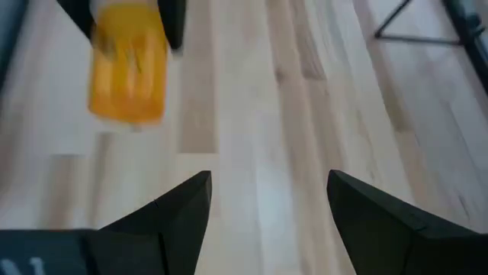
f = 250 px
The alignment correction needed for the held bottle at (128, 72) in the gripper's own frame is 7 cm left and 4 cm up.
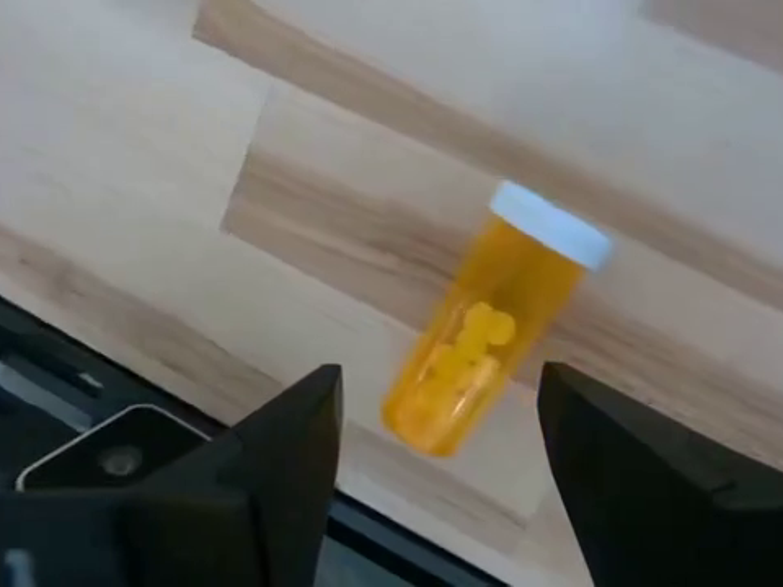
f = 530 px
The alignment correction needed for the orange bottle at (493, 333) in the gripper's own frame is 1 cm right and 1 cm up.
